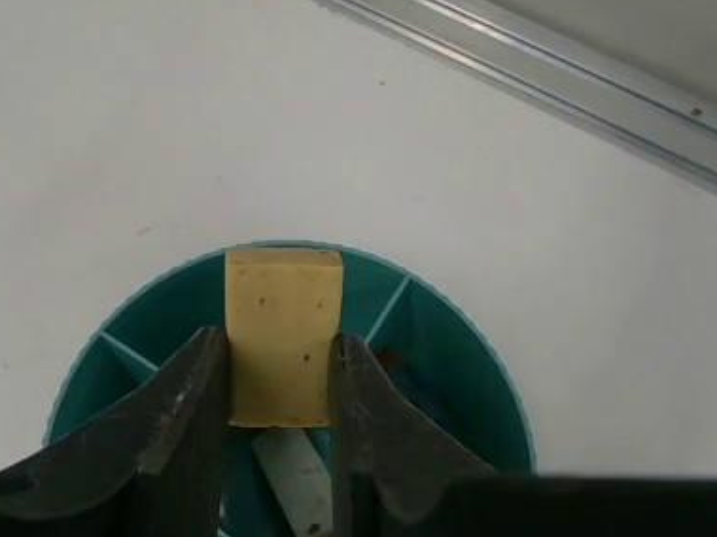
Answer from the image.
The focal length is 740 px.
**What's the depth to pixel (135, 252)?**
34.5 cm

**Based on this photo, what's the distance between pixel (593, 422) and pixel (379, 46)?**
23.1 cm

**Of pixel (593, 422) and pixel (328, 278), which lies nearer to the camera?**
pixel (328, 278)

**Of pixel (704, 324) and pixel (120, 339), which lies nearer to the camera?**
pixel (120, 339)

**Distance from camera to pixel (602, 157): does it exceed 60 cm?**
no

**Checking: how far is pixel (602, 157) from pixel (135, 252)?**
24.6 cm

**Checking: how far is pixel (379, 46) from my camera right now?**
41.9 cm

